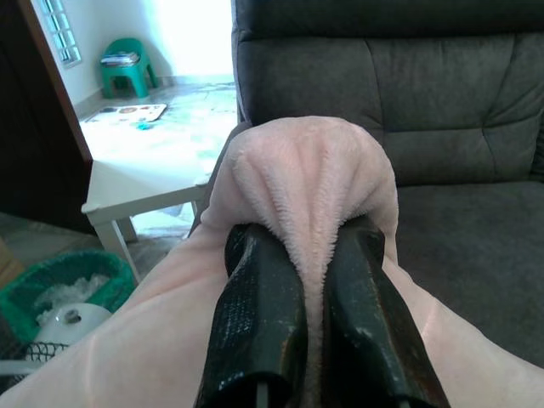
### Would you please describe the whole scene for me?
A black two-fingered gripper is pinching a fold of fuzzy, pale pink fabric in front of a dark grey padded sofa. To the left are a white table and a green basket holding clear plastic. A green stool stands in the bright area further back.

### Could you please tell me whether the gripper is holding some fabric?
Yes, it is.

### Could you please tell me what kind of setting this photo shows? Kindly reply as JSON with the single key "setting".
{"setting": "indoor room in a home"}

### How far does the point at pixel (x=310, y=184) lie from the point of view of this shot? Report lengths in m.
~0.076 m

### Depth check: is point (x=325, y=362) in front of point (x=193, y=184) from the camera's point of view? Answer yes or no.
Yes

